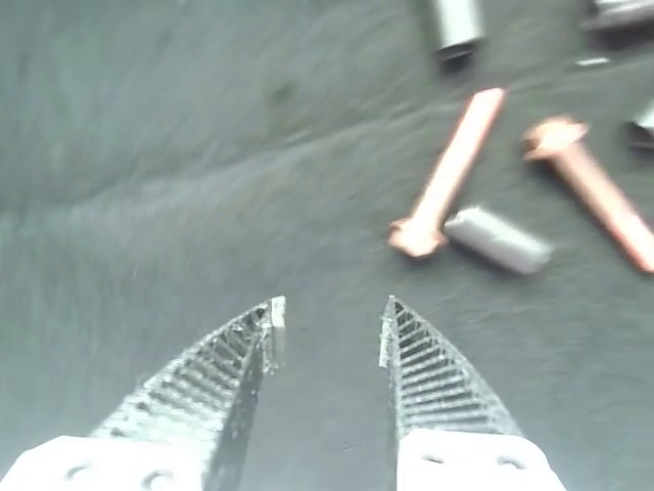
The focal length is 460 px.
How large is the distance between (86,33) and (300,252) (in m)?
0.125

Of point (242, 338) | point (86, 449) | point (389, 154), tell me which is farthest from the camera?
point (389, 154)

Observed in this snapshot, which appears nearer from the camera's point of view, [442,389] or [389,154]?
[442,389]

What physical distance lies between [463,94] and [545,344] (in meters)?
0.105

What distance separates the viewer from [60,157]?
19.2cm

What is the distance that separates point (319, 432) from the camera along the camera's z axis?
189 mm

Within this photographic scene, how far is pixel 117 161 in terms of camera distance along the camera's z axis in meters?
0.190

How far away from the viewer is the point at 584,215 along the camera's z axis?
0.188m

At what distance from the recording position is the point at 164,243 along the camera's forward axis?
7.41 inches

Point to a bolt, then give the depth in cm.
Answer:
[447, 174], 18.1 cm

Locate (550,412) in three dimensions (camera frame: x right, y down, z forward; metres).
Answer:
(0.093, 0.069, 0.187)

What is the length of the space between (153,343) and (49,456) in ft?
0.416

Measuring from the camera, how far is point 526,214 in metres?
0.188

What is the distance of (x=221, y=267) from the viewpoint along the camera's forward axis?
187 mm

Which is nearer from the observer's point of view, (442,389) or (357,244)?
(442,389)

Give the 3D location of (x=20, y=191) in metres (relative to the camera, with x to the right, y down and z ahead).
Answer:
(-0.123, -0.020, 0.193)

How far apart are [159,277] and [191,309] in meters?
0.018

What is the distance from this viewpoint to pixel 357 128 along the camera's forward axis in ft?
0.609
